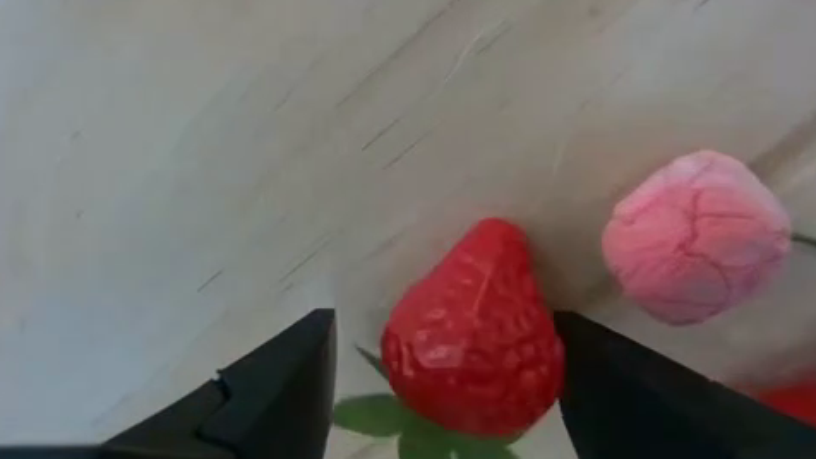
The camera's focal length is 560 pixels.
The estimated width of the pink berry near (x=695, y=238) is 28 mm.
